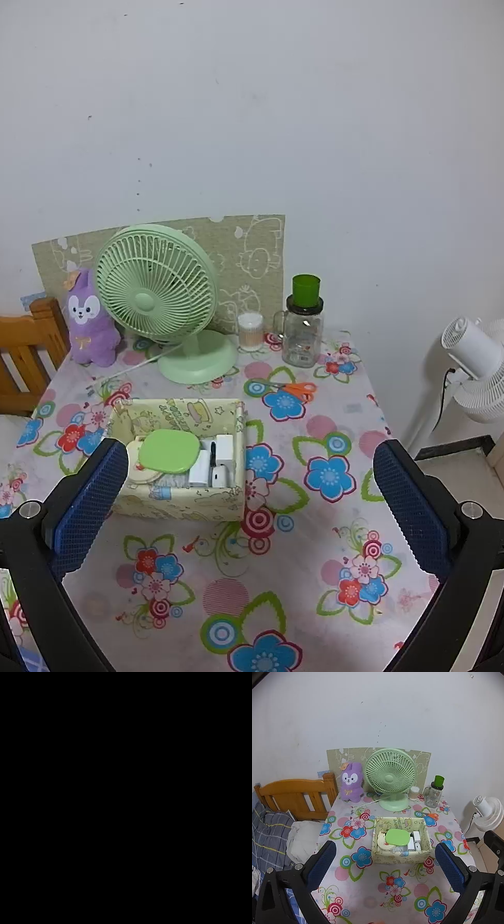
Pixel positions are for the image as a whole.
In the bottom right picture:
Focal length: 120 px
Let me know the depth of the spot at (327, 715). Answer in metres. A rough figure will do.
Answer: 0.48 metres
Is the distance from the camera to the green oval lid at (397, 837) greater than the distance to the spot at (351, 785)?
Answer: no
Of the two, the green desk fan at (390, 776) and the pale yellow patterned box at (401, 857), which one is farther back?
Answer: the green desk fan
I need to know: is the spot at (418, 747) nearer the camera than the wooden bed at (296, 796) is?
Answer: yes
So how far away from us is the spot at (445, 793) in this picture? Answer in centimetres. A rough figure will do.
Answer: 76 centimetres
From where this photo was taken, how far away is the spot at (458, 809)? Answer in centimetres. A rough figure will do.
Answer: 84 centimetres
